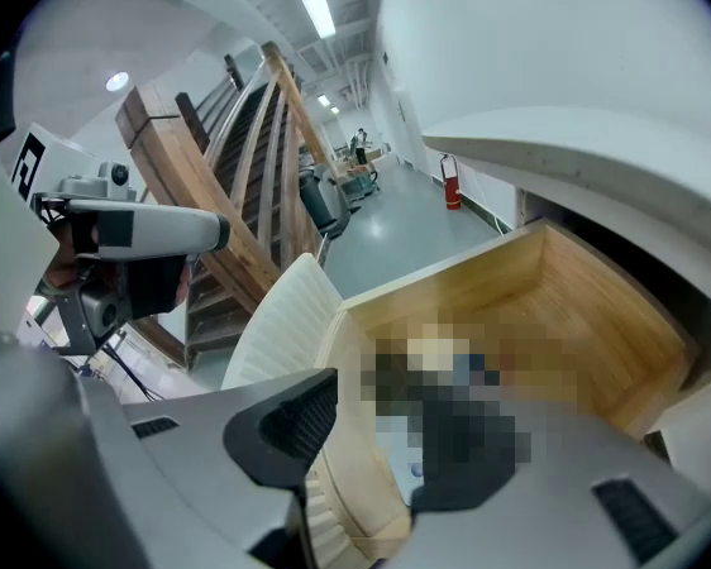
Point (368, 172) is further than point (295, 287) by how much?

Around 2.41 meters.

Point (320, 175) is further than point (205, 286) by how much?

Around 0.25 meters.

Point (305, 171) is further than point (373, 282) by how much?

Around 0.35 meters.

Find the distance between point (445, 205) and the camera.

Around 1.64 meters.

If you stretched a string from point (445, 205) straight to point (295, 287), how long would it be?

Around 1.90 meters.

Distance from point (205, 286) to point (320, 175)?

Around 1.48 meters.

